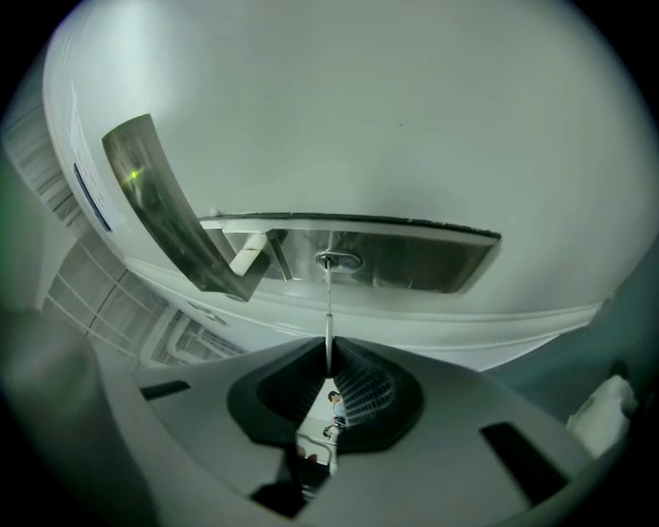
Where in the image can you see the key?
(328, 312)

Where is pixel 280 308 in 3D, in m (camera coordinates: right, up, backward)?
(-0.082, -0.076, -0.239)

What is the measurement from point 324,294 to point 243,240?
0.374 feet

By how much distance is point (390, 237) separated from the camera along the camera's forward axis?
10.1 centimetres

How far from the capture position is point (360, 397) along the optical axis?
0.07 metres

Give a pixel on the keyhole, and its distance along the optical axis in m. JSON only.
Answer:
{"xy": [332, 261], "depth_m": 0.125}

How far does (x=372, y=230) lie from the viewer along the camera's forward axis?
0.10 m

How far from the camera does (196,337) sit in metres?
0.97

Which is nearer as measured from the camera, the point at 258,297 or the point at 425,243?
the point at 425,243

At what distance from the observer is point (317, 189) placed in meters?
0.10

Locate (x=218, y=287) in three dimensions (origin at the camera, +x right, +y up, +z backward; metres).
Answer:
(-0.071, -0.017, -0.086)

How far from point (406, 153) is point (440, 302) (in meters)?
0.17

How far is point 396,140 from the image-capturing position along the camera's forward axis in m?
0.07

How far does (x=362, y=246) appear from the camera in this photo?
0.11 m

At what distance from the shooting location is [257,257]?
0.392 ft

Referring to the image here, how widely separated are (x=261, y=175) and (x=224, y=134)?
39 millimetres

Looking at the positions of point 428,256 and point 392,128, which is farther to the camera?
point 428,256

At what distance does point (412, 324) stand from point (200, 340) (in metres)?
1.58

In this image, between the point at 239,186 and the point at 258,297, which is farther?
the point at 258,297
